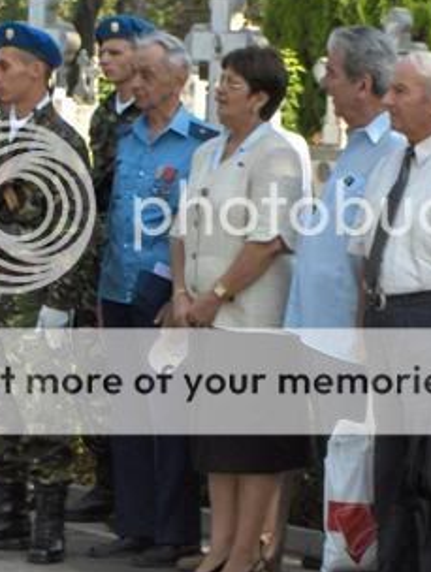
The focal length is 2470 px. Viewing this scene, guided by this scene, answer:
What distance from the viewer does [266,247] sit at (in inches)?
358

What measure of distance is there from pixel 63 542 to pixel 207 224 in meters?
1.51

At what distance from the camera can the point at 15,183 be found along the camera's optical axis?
9.72 metres

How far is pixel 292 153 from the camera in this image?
9114 mm

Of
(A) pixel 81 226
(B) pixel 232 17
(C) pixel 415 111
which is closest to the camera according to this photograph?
(C) pixel 415 111

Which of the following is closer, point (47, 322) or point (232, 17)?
point (47, 322)

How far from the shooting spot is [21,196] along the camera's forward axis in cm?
972

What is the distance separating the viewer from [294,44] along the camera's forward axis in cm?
3061

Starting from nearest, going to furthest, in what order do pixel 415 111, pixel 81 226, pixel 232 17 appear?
pixel 415 111
pixel 81 226
pixel 232 17

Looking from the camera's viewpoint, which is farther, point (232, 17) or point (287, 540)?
point (232, 17)

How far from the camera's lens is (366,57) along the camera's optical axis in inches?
345

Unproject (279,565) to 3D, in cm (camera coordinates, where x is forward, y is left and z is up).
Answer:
(950, -25, -107)

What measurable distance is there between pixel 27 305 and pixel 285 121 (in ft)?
39.8

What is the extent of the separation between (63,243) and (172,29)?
135 ft

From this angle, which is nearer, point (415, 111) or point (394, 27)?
point (415, 111)

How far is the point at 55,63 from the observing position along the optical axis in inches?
391

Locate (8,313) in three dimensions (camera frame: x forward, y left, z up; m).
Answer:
(9.80, 0.82, -0.11)

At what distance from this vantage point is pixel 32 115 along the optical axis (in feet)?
32.1

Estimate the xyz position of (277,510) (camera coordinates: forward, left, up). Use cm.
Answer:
(936, -23, -85)

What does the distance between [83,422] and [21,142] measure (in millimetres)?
1225

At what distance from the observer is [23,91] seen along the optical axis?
9.79m

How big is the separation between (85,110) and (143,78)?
16200mm

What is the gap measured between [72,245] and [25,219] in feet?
0.73
